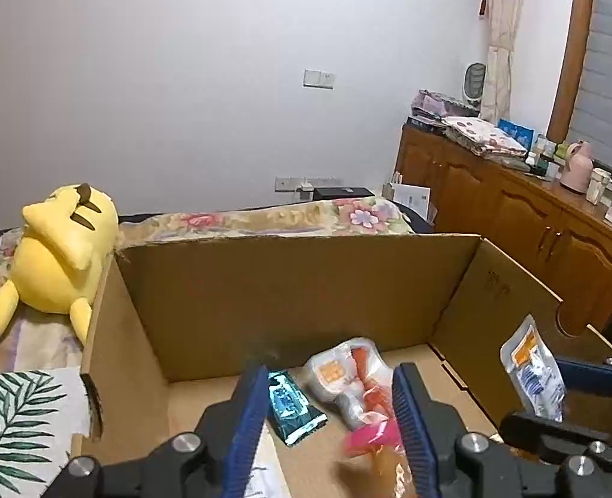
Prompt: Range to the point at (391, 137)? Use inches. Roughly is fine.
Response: Approximately 84in

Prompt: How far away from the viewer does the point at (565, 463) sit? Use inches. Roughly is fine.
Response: Approximately 2in

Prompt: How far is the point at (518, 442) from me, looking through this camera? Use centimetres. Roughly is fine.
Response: Approximately 12cm

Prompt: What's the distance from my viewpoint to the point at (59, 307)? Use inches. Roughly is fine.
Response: Approximately 25in

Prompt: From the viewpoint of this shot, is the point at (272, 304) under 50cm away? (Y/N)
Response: Y

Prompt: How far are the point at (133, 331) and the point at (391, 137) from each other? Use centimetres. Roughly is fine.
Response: Approximately 215cm

